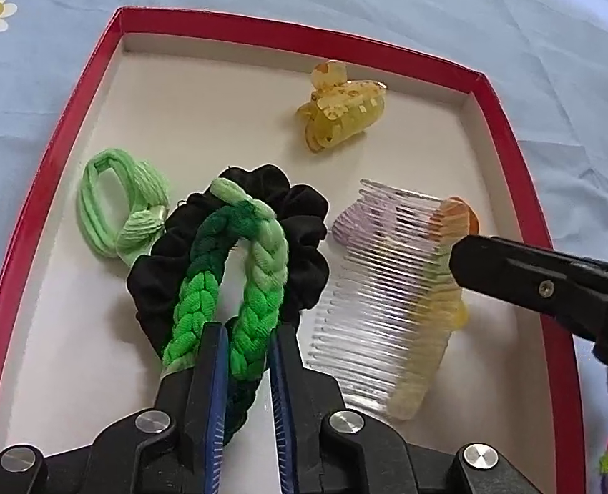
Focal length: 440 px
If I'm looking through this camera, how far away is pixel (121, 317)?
15 centimetres

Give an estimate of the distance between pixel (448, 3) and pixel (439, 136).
16 centimetres

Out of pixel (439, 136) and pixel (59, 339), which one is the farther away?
pixel (439, 136)

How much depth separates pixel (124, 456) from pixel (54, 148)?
8 centimetres

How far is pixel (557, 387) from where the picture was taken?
16 centimetres

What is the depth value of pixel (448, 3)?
31 centimetres

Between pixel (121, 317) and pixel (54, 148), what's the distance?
7 centimetres

